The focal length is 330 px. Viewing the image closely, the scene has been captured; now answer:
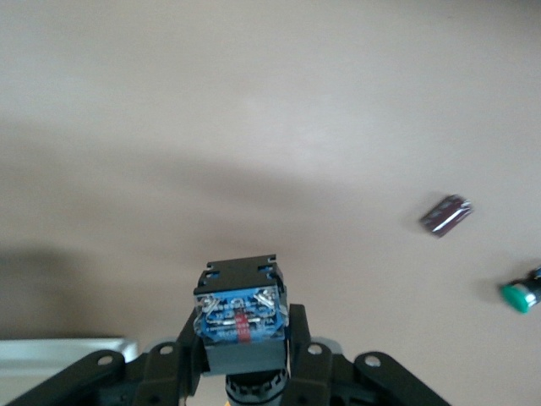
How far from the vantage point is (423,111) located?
397 mm

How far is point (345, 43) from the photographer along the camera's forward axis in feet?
1.277

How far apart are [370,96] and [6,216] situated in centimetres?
50.7

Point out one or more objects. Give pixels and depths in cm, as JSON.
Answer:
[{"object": "blue relay", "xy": [241, 326], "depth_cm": 12.5}, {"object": "green-capped button", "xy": [517, 296], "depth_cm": 40.2}]

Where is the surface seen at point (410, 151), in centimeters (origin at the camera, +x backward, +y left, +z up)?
(-40.5, -17.1, 6.5)

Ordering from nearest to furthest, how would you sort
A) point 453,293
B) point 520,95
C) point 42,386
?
1. point 42,386
2. point 520,95
3. point 453,293

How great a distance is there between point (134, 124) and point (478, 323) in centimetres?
52.5

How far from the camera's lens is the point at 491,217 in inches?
16.25

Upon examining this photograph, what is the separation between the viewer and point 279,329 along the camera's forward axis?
0.414 feet

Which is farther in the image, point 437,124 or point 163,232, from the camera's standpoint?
point 163,232

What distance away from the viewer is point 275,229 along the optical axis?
16.92 inches

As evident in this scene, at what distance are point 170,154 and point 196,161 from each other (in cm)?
3.5

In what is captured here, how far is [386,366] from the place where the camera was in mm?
105

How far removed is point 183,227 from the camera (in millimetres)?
435

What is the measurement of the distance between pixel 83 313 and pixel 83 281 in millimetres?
49

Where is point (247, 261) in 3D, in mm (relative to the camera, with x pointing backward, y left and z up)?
(-151, 12, -26)

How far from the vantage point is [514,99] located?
1.277 ft

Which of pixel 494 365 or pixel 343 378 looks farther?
pixel 494 365
